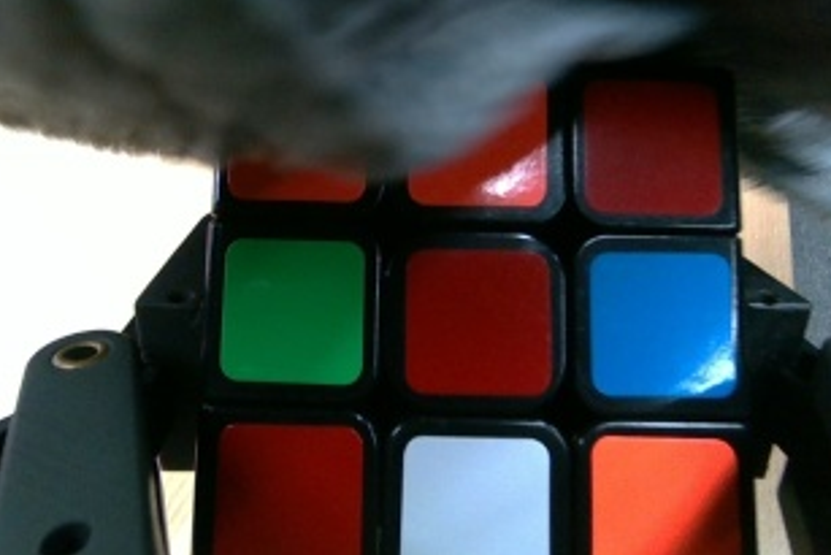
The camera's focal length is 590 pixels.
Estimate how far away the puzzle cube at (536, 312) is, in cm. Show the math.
Physical span ≈ 6.3 cm
Edges: (209, 312), (737, 312)
Apparent span = 737 - 209 = 528 px
Distance from the camera = focal length · physical span / apparent span = 590 · 6.3 / 528 = 7.0 cm
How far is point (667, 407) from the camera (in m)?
0.067
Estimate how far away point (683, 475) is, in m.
0.066
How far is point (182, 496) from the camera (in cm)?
19.9
